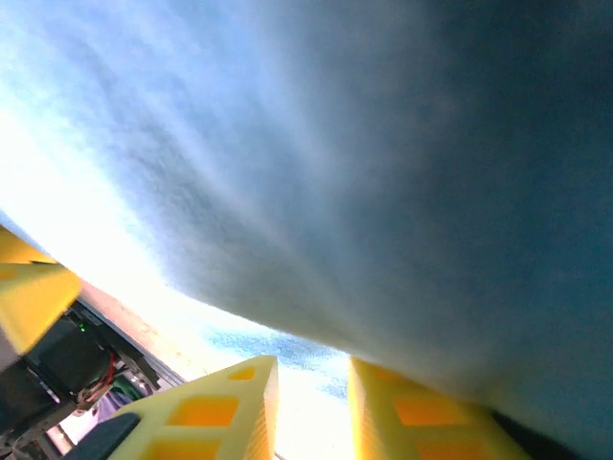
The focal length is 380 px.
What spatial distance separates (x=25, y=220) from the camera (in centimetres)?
15.6

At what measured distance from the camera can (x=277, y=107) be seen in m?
0.055

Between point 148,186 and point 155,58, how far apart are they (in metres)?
0.036

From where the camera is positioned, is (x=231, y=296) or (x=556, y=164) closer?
(x=556, y=164)

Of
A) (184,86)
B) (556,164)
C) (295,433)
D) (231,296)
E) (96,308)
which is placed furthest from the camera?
(96,308)

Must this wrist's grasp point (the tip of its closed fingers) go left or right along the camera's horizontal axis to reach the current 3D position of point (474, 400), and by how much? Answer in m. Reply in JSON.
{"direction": "right", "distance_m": 0.028}

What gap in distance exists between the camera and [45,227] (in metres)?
0.150

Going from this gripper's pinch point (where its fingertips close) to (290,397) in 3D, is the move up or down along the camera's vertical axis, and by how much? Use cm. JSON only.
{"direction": "down", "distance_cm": 3.1}

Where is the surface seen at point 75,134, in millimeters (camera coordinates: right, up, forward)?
(-57, 24, 91)

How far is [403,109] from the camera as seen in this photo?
0.046 metres

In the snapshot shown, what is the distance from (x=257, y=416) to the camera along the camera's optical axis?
6.4 cm

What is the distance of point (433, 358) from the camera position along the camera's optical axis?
7.1 centimetres

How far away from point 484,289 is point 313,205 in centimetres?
3.0

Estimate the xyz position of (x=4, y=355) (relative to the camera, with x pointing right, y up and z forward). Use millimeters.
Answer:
(-133, -53, 162)

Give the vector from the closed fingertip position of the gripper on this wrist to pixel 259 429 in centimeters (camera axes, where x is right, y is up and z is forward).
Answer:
(-1.0, 0.0, -2.8)

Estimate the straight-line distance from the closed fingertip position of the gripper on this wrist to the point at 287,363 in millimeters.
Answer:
40

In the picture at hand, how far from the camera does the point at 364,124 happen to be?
1.98 inches

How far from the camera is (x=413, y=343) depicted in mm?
72

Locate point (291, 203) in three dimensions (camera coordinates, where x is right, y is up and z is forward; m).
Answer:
(-0.003, 0.005, 0.067)

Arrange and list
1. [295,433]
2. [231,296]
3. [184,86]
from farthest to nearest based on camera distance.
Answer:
1. [295,433]
2. [231,296]
3. [184,86]

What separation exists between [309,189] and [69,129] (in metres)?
0.068

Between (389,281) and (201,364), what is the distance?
0.193m

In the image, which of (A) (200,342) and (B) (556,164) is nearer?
(B) (556,164)

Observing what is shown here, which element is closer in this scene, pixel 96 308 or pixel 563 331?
pixel 563 331

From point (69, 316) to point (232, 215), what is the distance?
47.3 centimetres

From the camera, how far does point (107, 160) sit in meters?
0.091

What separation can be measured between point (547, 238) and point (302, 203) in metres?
0.037
